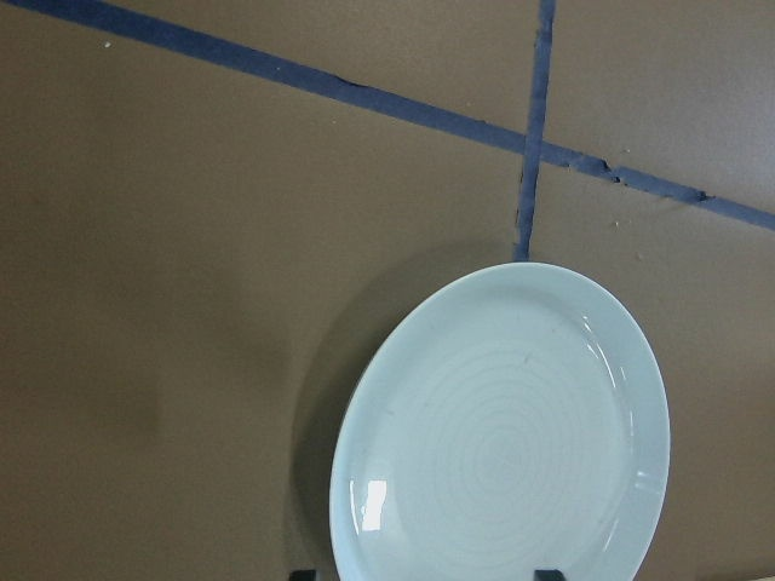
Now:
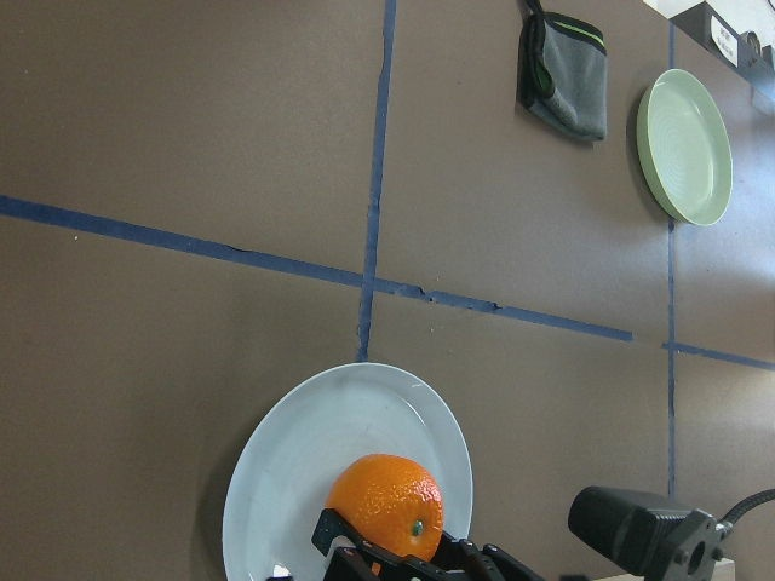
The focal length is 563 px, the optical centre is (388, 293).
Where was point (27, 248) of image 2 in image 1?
[32, 55]
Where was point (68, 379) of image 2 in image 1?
[102, 263]
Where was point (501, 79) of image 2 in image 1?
out of view
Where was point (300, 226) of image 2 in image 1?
[439, 55]
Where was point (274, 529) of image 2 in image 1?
[398, 494]
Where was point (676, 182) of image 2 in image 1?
out of view
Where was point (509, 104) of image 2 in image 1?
out of view
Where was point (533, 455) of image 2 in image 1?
[739, 407]
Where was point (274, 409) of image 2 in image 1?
[402, 324]
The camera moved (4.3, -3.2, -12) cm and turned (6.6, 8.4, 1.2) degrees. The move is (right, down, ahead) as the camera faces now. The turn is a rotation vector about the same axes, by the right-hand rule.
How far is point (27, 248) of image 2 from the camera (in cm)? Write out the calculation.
Same point in image 1: (32, 55)
Lens distortion: small
With the camera's turn undone = (32, 55) rotated by (-6.6, -8.4, -1.2) degrees = (-82, 115)
Shift in y = 115 - 248 = -133 px
Pixels from centre = 115 - 293 = -178 px
Depth = (focal length * move down - pixels from centre * move ahead) / shift = (563 * (-3.2) - (-178) * (-12)) / (-133) = (-1801.6 - 2136) / (-133) = -3937.6 / (-133) = 29.6 cm
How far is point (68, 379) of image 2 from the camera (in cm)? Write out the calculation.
Same point in image 1: (102, 263)
Lens distortion: small
With the camera's turn undone = (102, 263) rotated by (-6.6, -8.4, -1.2) degrees = (-11, 336)
Shift in x = -11 - 68 = -79 px
Pixels from centre = -11 - 388 = -399 px
Depth = (focal length * move right - pixels from centre * move ahead) / shift = (563 * 4.3 - (-399) * (-12)) / (-79) = (2420.9 - 4788) / (-79) = -2367.1 / (-79) = 30.0 cm
